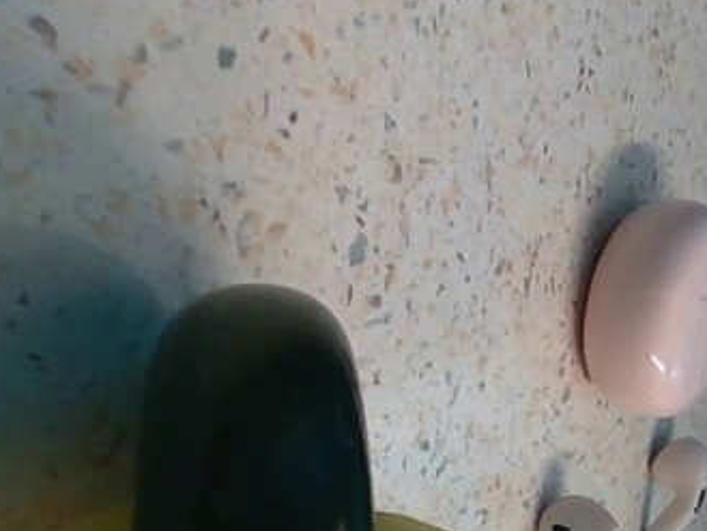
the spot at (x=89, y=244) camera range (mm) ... 92
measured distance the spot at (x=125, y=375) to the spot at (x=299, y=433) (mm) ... 40
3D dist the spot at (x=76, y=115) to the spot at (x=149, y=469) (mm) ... 42
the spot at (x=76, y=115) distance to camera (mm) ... 88
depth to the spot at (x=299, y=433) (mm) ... 67
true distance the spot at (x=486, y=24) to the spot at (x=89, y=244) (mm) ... 86
